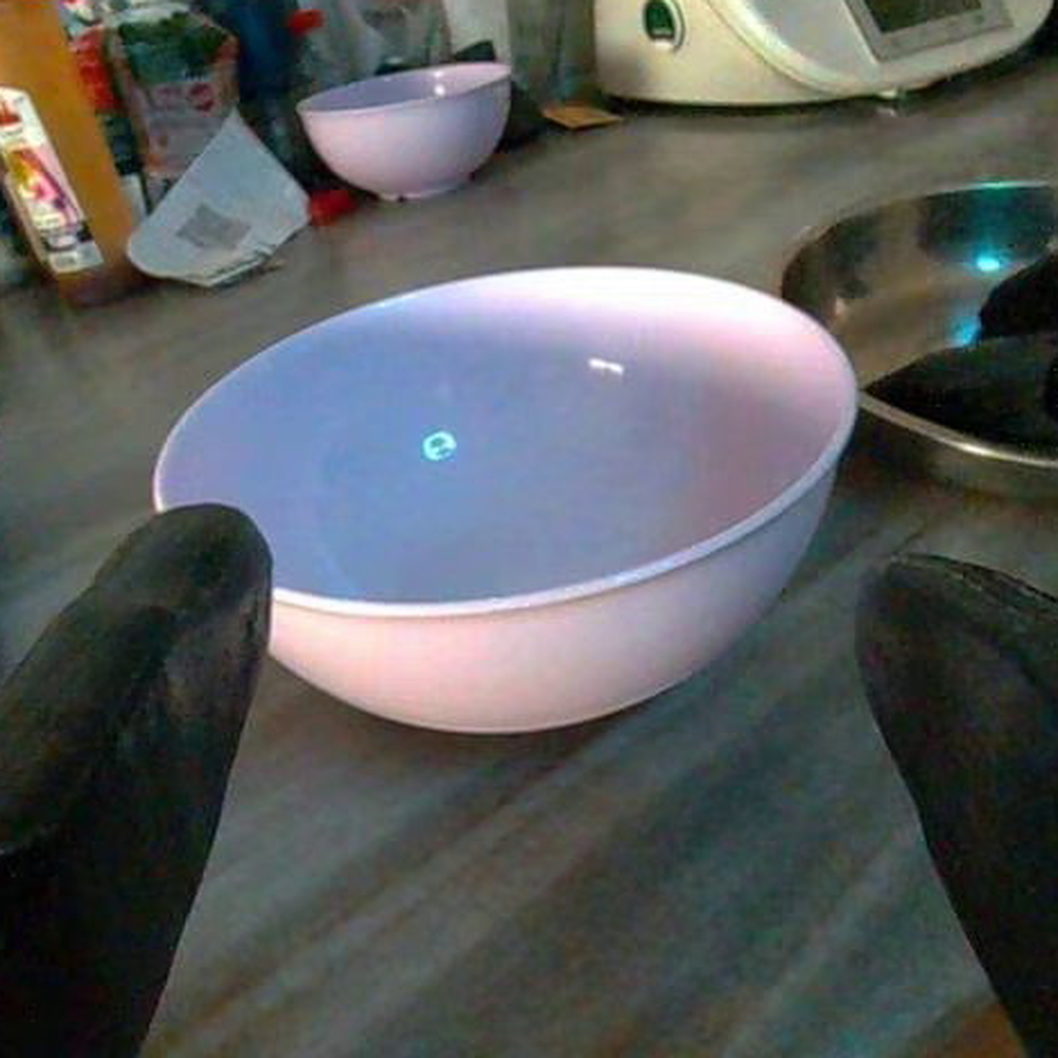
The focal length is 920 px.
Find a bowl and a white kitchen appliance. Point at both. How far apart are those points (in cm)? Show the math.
Bowl: pixel (530, 487), depth ~ 24.3 cm
White kitchen appliance: pixel (686, 39), depth ~ 61.7 cm
Offset in the image plane ~ 33.6 cm
Depth offset = 61.7 - 24.3 = 37.4 cm
Distance = sqrt(offset in the image plane**2 + depth offset**2) = sqrt(33.6**2 + 37.4**2) = 50.3 cm
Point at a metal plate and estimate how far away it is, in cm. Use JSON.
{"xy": [896, 276], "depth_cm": 30.9}
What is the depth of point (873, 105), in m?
0.609
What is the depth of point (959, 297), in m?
0.304
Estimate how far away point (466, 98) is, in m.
0.535
